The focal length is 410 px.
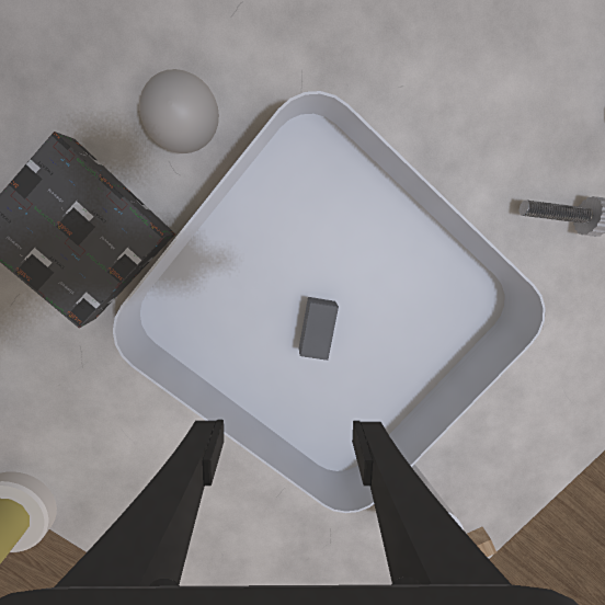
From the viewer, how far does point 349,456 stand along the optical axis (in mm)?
475

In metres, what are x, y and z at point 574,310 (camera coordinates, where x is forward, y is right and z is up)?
(0.456, 0.301, -0.009)

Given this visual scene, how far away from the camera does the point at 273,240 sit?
1.376 ft

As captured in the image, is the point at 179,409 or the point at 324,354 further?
the point at 179,409

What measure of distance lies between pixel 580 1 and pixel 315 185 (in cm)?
30.3

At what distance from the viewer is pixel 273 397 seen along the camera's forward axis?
45.5 centimetres

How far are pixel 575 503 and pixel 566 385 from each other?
4.865 ft

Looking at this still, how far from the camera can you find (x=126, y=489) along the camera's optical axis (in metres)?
0.472

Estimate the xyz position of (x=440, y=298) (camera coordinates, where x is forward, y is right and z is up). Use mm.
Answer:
(442, 147, 4)

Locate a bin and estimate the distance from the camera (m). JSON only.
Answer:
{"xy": [352, 253], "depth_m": 0.427}

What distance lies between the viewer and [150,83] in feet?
1.099

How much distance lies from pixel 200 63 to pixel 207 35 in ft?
0.080

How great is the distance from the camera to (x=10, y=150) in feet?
1.285

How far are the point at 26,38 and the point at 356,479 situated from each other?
0.539 meters

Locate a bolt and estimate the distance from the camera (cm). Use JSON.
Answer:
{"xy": [583, 215], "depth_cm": 40.9}

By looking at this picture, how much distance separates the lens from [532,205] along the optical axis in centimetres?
40.4

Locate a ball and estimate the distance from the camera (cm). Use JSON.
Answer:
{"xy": [179, 111], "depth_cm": 33.2}

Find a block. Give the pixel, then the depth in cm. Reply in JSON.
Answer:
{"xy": [318, 328], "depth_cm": 41.2}

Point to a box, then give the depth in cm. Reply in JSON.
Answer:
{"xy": [75, 230], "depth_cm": 37.3}

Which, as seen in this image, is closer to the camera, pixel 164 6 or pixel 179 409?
pixel 164 6

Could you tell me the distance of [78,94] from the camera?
38.5 cm
